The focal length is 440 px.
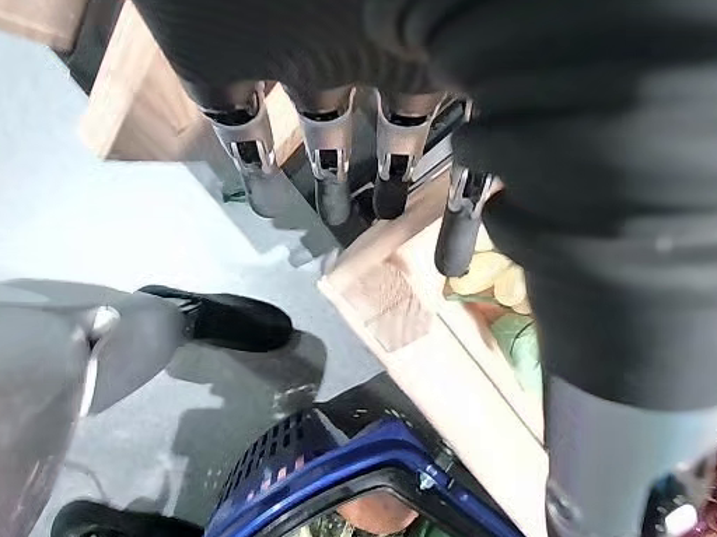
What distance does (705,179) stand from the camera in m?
0.038

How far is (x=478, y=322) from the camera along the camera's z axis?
22.0 centimetres

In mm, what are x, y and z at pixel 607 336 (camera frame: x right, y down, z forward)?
(30, 8, 51)

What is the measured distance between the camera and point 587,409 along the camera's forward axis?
0.057 m

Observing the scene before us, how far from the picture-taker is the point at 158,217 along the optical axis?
1.883ft

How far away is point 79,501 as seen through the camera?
0.571 m

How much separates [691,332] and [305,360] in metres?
0.597

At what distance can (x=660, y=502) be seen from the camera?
5.7cm

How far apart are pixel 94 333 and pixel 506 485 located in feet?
0.741

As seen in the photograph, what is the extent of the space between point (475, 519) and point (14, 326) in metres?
0.270

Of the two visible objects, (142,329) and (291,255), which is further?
(291,255)

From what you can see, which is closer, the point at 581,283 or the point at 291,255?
the point at 581,283

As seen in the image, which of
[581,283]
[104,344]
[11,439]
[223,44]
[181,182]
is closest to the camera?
[581,283]

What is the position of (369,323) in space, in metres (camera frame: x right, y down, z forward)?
(0.005, 0.024, 0.182)

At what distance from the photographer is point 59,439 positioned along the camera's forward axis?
194 mm

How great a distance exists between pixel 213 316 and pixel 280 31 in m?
0.498

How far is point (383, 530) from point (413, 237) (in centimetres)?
31.8

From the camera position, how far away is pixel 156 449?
1.916 feet

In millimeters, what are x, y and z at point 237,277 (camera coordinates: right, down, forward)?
(-162, 14, 596)

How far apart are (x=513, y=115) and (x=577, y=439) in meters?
0.045

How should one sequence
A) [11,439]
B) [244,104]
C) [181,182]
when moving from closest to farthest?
[244,104] → [11,439] → [181,182]

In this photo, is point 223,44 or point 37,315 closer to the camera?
point 223,44

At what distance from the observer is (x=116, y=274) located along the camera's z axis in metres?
0.565
